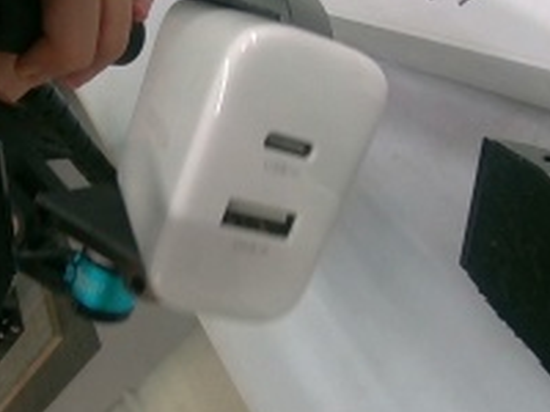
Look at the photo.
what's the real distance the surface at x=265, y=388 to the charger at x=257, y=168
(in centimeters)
14.8 centimeters

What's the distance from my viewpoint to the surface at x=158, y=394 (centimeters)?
42.2 centimeters

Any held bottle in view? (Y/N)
N

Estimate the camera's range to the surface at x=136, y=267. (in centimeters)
11.3 centimeters

